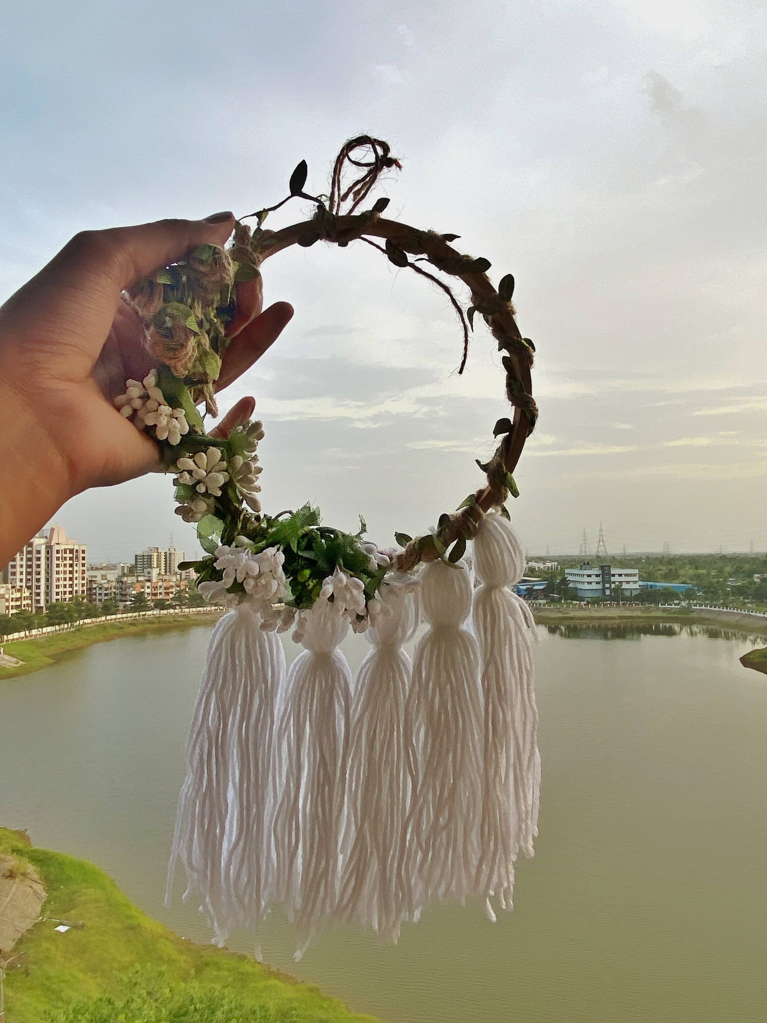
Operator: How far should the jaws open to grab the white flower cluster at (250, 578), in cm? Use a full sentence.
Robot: The white flower cluster at (250, 578) measures 2.9 centimeters across.
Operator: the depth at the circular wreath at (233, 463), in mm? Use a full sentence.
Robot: The circular wreath at (233, 463) appears at a camera distance of 373 millimeters.
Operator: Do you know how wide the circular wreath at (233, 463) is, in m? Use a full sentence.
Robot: To fit around the circular wreath at (233, 463), the fingers should spread 0.163 meters.
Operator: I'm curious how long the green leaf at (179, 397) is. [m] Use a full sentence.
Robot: At its longest, the green leaf at (179, 397) measures roughly 0.032 meters.
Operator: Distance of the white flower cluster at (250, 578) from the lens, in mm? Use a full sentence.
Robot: The range from the camera to the white flower cluster at (250, 578) is 346 millimeters.
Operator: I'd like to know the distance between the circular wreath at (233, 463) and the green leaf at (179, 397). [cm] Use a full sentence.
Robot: The straight-line distance between the circular wreath at (233, 463) and the green leaf at (179, 397) is 3.4 centimeters.
